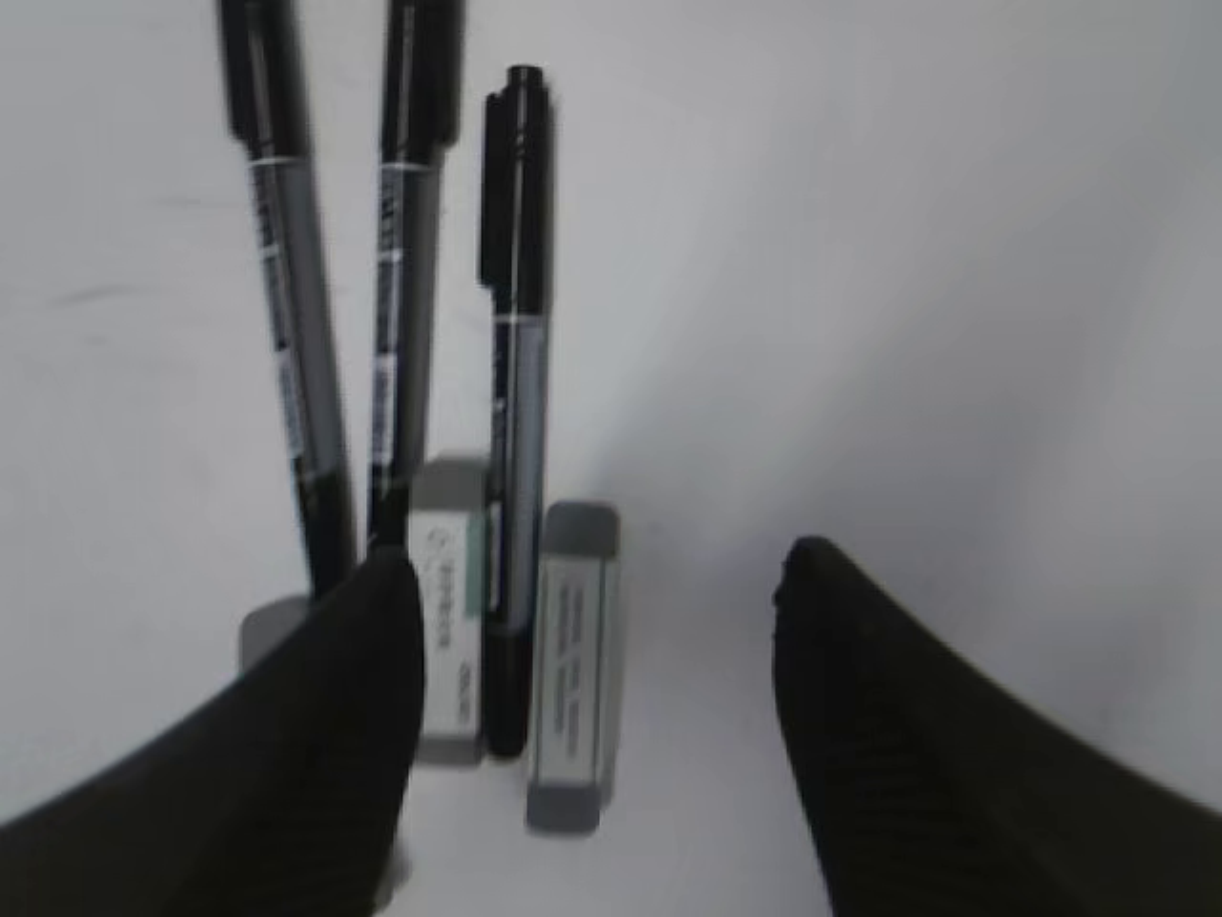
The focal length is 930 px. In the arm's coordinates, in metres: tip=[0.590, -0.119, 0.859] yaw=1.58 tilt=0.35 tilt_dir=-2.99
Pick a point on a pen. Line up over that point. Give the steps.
Pen: at (512, 344)
Going straight down, the gripper lands at: (617, 516)
Offset right in the picture ≈ -0.022 m
Offset up in the picture ≈ 0.035 m
Picture right, in the arm's axes = (cos(yaw), sin(yaw)) = (cos(1.58), sin(1.58)) = (-0.009, 1.000)
Picture up, in the arm's axes = (-sin(yaw), cos(yaw)) = (-1.000, -0.009)
Move = offset right × picture right + offset up × picture up = -0.022 × (-0.009, 1.000) + 0.035 × (-1.000, -0.009) = (-0.035, -0.022) m
Target = tip + move = (0.590, -0.119) + (-0.035, -0.022) = (0.555, -0.141) m
Length of the move = √((-0.035)² + (-0.022)²) = 0.041 m
Already lined up (within 0.02 m)? 0.041 ≥ 0.02, so no
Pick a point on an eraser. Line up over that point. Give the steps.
Eraser: at (575, 660)
Going straight down, the gripper lands at: (617, 516)
Offset right in the picture ≈ -0.008 m
Offset up in the picture ≈ -0.028 m
Picture right, in the arm's axes = (cos(yaw), sin(yaw)) = (cos(1.58), sin(1.58)) = (-0.009, 1.000)
Picture up, in the arm's axes = (-sin(yaw), cos(yaw)) = (-1.000, -0.009)
Move = offset right × picture right + offset up × picture up = -0.008 × (-0.009, 1.000) + (-0.028) × (-1.000, -0.009) = (0.028, -0.008) m
Target = tip + move = (0.590, -0.119) + (0.028, -0.008) = (0.618, -0.127) m
Length of the move = √(0.028² + (-0.008)²) = 0.029 m
Already lined up (within 0.02 m)? 0.029 ≥ 0.02, so no
